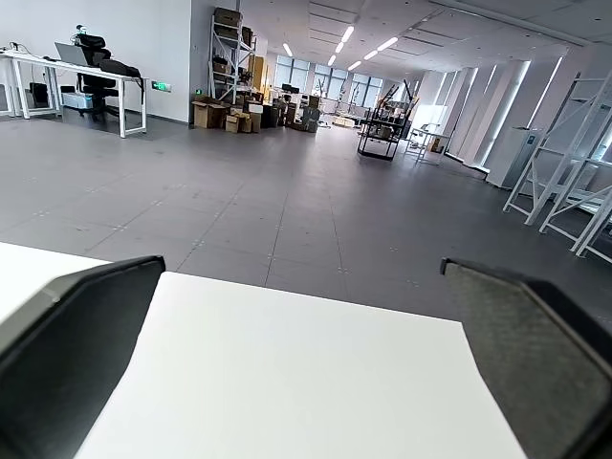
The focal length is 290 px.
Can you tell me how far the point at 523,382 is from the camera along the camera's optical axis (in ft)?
0.208

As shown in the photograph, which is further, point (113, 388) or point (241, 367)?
point (241, 367)

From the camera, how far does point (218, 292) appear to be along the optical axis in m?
0.392

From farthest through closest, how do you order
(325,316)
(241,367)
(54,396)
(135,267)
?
(325,316) → (241,367) → (135,267) → (54,396)

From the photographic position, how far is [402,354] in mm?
362

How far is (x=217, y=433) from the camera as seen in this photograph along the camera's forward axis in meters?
0.238

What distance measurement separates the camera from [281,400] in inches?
10.86

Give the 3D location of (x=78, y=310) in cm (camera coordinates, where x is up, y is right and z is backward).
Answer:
(-1.4, -4.8, -6.1)

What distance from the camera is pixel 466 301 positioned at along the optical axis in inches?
3.32

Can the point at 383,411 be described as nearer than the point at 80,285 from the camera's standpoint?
No

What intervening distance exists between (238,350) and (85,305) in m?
0.272

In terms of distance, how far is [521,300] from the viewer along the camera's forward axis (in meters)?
0.064

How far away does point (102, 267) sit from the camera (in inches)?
2.85

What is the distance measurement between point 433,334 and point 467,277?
37.0cm

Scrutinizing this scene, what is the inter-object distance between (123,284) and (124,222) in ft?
6.455

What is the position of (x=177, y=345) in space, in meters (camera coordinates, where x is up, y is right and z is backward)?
(-0.105, -0.134, -0.305)

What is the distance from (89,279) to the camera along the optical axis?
0.213 feet

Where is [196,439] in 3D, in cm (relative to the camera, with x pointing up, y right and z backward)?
(-15.4, -8.6, -23.1)

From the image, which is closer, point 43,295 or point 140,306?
point 43,295

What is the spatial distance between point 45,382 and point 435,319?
1.528 ft

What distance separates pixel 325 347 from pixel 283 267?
130.7 cm

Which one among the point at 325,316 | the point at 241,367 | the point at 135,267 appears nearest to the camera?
the point at 135,267

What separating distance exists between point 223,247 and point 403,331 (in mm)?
1451
